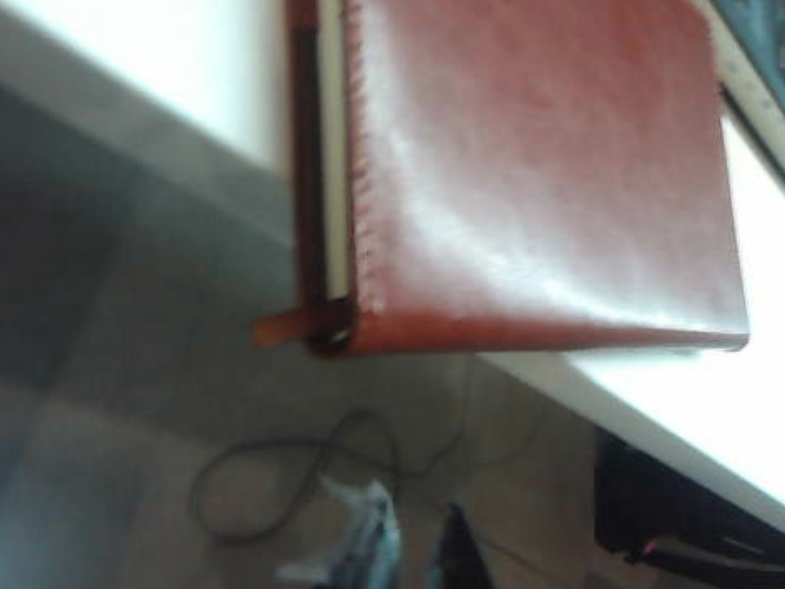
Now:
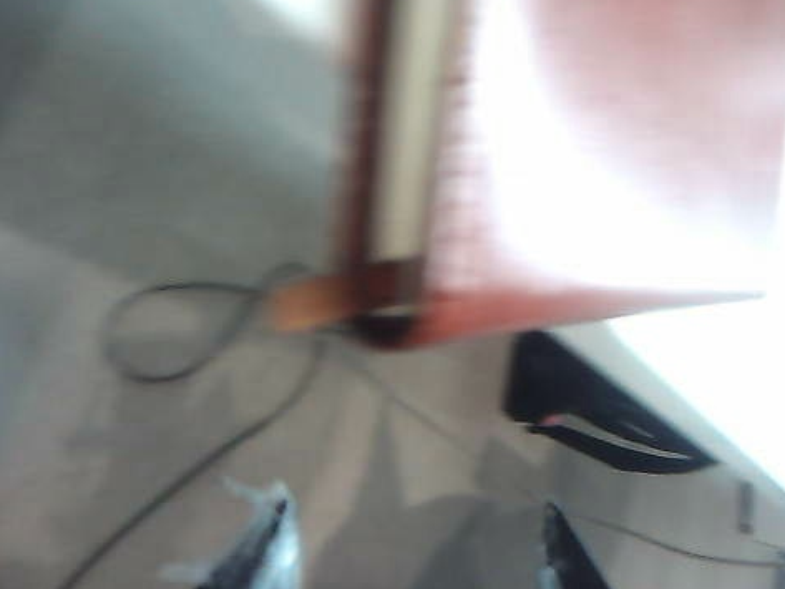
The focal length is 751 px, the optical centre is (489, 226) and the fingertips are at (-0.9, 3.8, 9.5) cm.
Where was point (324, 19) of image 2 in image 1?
[269, 155]
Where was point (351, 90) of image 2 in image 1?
[293, 194]
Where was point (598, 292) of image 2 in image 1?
[524, 316]
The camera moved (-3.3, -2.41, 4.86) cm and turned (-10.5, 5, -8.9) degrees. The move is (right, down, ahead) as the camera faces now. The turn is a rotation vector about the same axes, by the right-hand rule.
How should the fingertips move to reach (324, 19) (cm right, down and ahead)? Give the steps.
Match in image 1: (269, 155)
Lens distortion: small
Without the rotation = (269, 155) rotated by (10.5, -5, 8.9) degrees = (211, -33)
Shift in x = 211 − 324 = -113 px
Pixels from centre = 211 − 489 = -278 px
Depth = (focal length × move right − pixels from centre × move ahead) / shift = (751 × (-3.3) − (-278) × 4.86) / (-113) = (-2478.3 − (-1351.08)) / (-113) = -1127.22 / (-113) = 10.0 cm
Right of the camera = (x − centre x) × depth / focal length = (324 − 489) × 10.0 / 751 = -2.2 cm
Down from the camera = (y − centre y) × depth / focal length = (19 − 226) × 10.0 / 751 = -2.8 cm
Offset = (right, down, depth) − fingertips = (-2.2, -2.8, 10.0) − (-0.9, 3.8, 9.5) = (-1.3, -6.6, 0.5) cm
Is that point where the fingertips would close? no
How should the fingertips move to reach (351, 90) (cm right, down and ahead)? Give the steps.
Match in image 1: (293, 194)
Lens distortion: small
Without the rotation = (293, 194) rotated by (10.5, -5, 8.9) degrees = (233, 14)
Shift in x = 233 − 351 = -118 px
Pixels from centre = 233 − 489 = -256 px
Depth = (focal length × move right − pixels from centre × move ahead) / shift = (751 × (-3.3) − (-256) × 4.86) / (-118) = (-2478.3 − (-1244.16)) / (-118) = -1234.14 / (-118) = 10.5 cm
Right of the camera = (x − centre x) × depth / focal length = (351 − 489) × 10.5 / 751 = -1.9 cm
Down from the camera = (y − centre y) × depth / focal length = (90 − 226) × 10.5 / 751 = -1.9 cm
Offset = (right, down, depth) − fingertips = (-1.9, -1.9, 10.5) − (-0.9, 3.8, 9.5) = (-1.0, -5.7, 1.0) cm
Is that point where the fingertips would close? no
